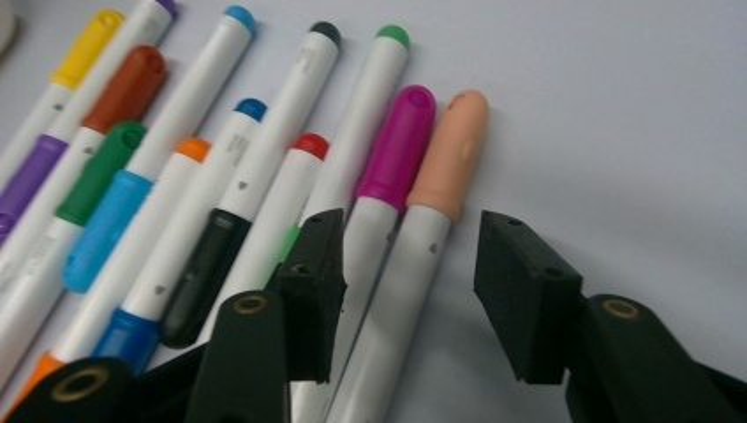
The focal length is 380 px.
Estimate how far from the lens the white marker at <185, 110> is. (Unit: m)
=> 0.159 m
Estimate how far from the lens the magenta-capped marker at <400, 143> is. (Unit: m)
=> 0.132 m
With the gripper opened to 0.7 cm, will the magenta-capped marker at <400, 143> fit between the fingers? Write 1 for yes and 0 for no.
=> 0
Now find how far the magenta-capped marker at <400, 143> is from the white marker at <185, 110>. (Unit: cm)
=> 9.4 cm
